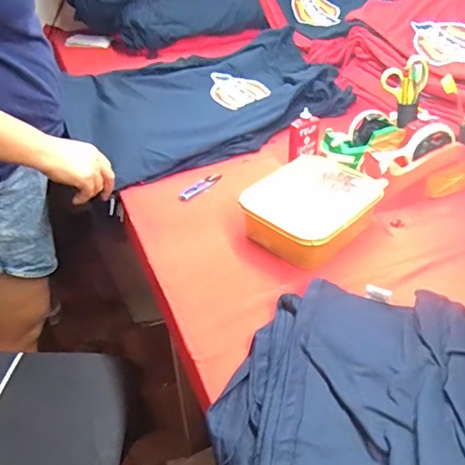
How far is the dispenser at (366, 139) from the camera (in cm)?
95.6
